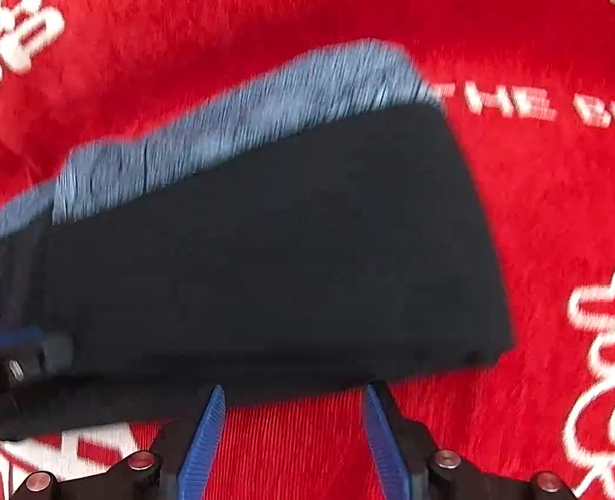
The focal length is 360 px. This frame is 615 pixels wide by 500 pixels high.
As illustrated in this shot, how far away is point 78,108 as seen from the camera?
0.26 meters

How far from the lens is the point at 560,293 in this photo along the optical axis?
0.15 meters

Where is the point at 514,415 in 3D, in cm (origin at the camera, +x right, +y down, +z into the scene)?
(9.6, 7.2, 13.2)

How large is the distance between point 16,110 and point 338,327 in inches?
13.67

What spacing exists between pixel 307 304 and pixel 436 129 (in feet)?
0.38

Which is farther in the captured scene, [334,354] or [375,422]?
[334,354]

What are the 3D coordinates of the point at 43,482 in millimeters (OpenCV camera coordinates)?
(-67, 56, 58)

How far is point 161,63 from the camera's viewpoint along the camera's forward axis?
0.775 ft

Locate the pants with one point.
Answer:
(272,264)

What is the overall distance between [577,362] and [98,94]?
380mm

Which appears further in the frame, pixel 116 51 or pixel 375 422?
pixel 116 51

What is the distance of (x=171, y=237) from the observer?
186 millimetres

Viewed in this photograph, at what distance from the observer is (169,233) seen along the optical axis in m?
0.19

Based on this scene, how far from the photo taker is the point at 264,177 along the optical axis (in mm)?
188

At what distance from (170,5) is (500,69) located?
0.23 m

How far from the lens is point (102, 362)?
0.548 feet

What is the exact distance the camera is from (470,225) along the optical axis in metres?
0.15

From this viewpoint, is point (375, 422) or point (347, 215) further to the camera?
point (347, 215)
